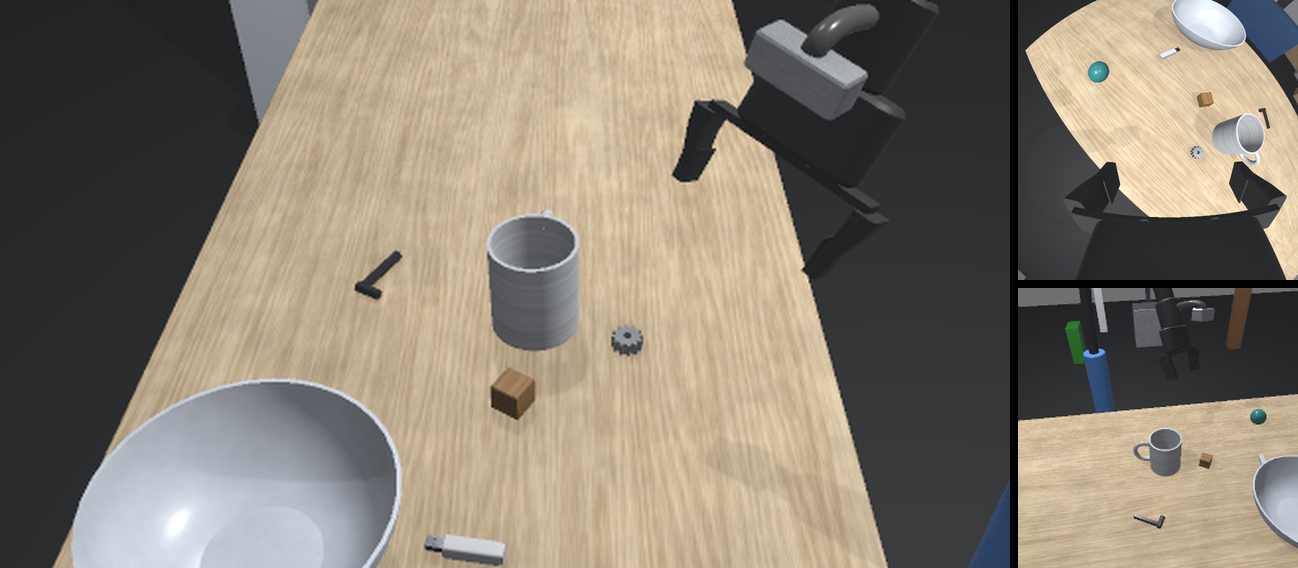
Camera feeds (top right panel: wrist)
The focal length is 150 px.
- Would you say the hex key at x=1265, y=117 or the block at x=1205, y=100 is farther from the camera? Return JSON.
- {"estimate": "hex key"}
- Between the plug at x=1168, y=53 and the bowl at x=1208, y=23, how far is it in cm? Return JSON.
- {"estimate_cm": 19.2}
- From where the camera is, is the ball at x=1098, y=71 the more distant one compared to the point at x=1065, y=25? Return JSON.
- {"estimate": false}
